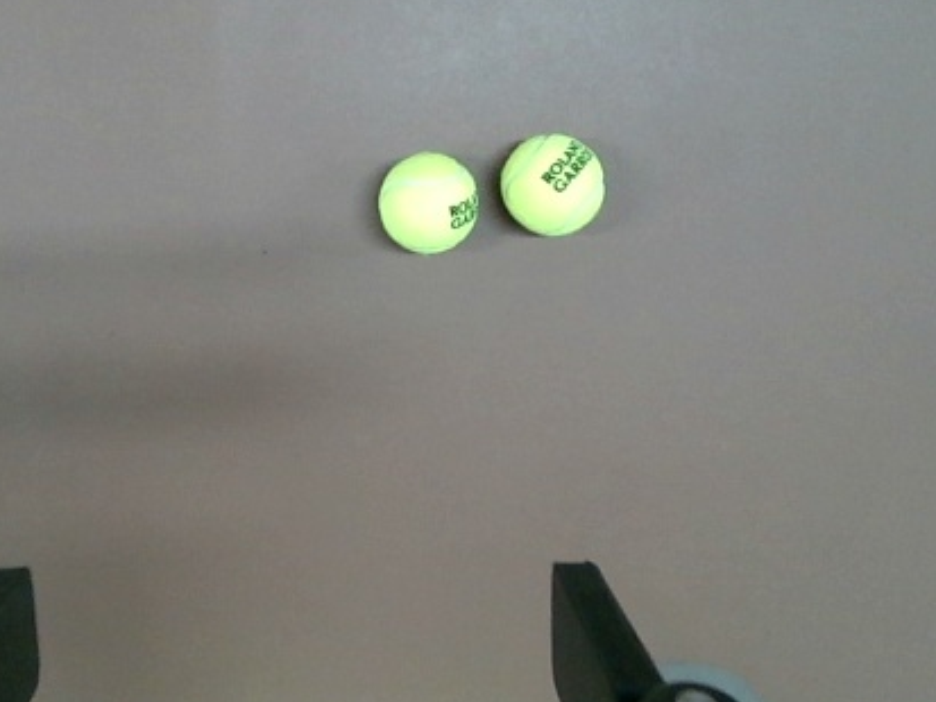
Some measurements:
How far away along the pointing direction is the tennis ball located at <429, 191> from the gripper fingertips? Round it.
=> ~42 centimeters.
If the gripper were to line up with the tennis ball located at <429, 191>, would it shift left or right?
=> Right.
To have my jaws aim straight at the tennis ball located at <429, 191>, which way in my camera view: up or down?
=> Up.
